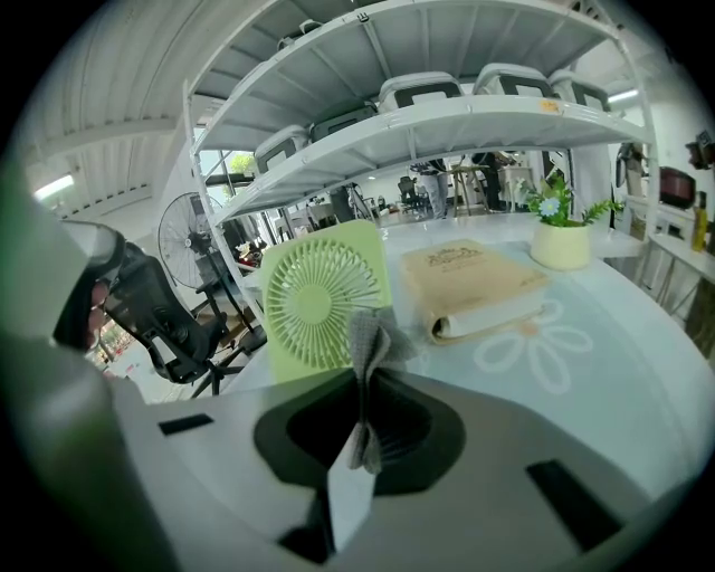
need distance the surface at (310, 239) to the surface at (440, 266)
Options: 40 millimetres | 88 millimetres | 427 millimetres | 194 millimetres
194 millimetres
closer to camera: the surface at (512, 329) or the surface at (267, 241)?
Options: the surface at (267, 241) | the surface at (512, 329)
the surface at (512, 329)
What's the straight distance from the surface at (274, 308) over to the surface at (516, 332)?
Options: 146 millimetres | 265 millimetres
265 millimetres
How far off is the surface at (512, 329) from the surface at (504, 366)?
Options: 26 millimetres | 118 millimetres | 251 millimetres | 55 millimetres
55 millimetres
Estimate how far from the lens the surface at (516, 332) is.
Options: 148 millimetres | 308 millimetres
148 millimetres
